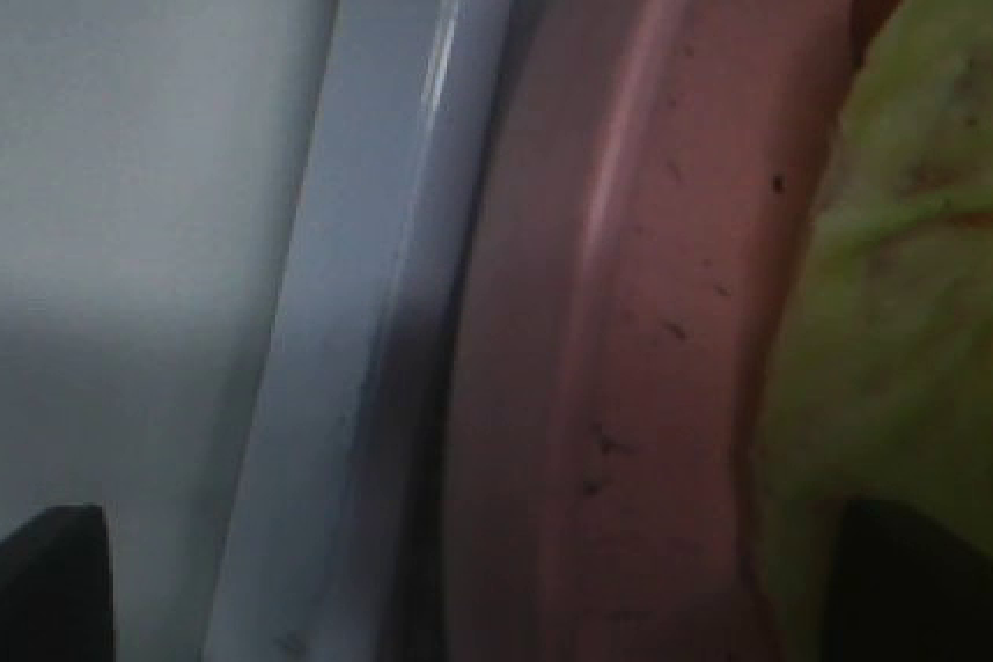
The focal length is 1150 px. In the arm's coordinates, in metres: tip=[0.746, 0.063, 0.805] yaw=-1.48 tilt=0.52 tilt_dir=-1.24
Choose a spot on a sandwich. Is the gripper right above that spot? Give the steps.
Sandwich: pixel (947, 244)
Going straight down, the gripper lands at: (468, 587)
Gap right in the picture ≈ 0.042 m
Gap up in the picture ≈ 0.036 m
Picture right, in the arm's axes = (cos(yaw), sin(yaw)) = (cos(-1.48), sin(-1.48)) = (0.091, -0.996)
Picture up, in the arm's axes = (-sin(yaw), cos(yaw)) = (0.996, 0.091)
Move = gap right · picture right + gap up · picture up = 0.042 · (0.091, -0.996) + 0.036 · (0.996, 0.091) = (0.040, -0.039) m
Target = tip + move = (0.746, 0.063) + (0.040, -0.039) = (0.786, 0.024) m
Distance to move = √(0.040² + (-0.039)²) = 0.056 m
Lined up (within 0.02 m)? 0.056 ≥ 0.02, so no
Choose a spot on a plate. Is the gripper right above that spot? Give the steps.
Plate: pixel (626, 380)
Going straight down, the gripper lands at: (468, 587)
Gap right in the picture ≈ 0.012 m
Gap up in the picture ≈ 0.023 m
Picture right, in the arm's axes = (cos(yaw), sin(yaw)) = (cos(-1.48), sin(-1.48)) = (0.091, -0.996)
Picture up, in the arm's axes = (-sin(yaw), cos(yaw)) = (0.996, 0.091)
Move = gap right · picture right + gap up · picture up = 0.012 · (0.091, -0.996) + 0.023 · (0.996, 0.091) = (0.024, -0.010) m
Target = tip + move = (0.746, 0.063) + (0.024, -0.010) = (0.770, 0.053) m
Distance to move = √(0.024² + (-0.010)²) = 0.026 m
Lined up (within 0.02 m)? 0.026 ≥ 0.02, so no
